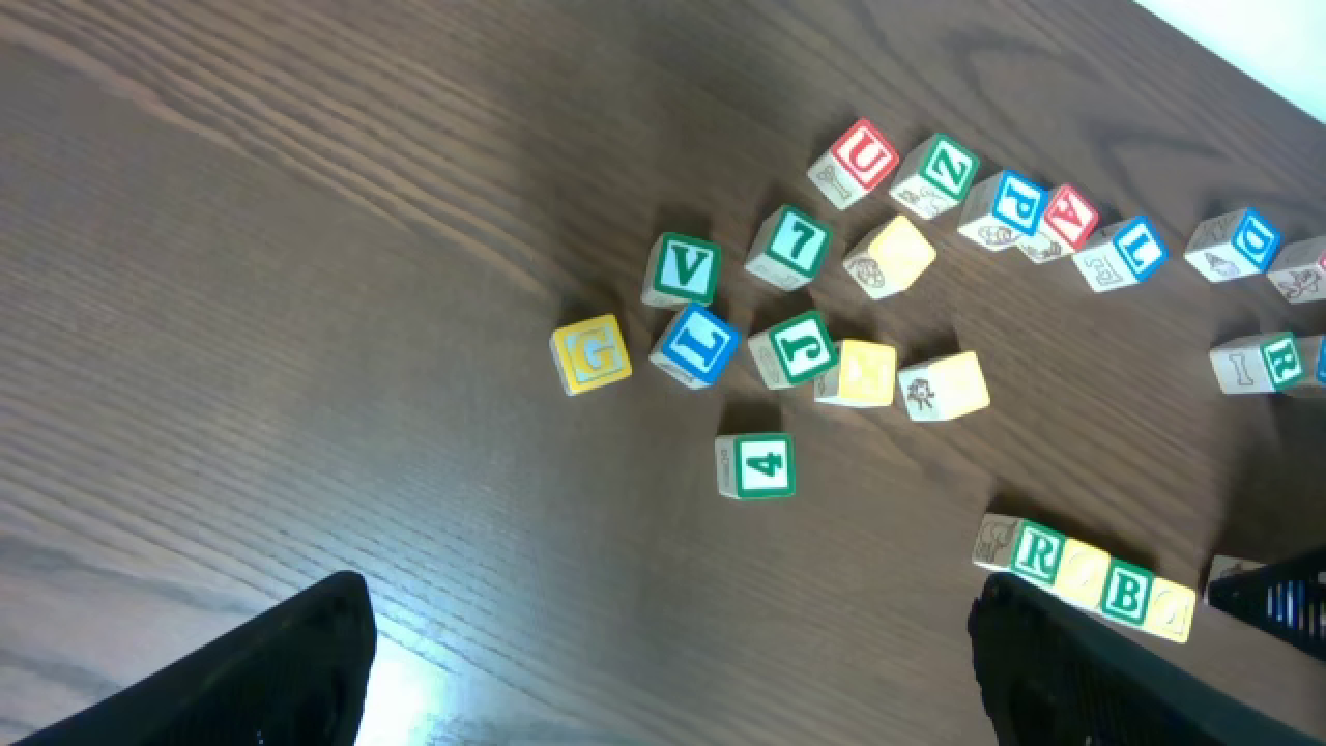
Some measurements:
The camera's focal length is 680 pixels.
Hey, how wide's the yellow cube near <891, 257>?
Something like 40 mm.

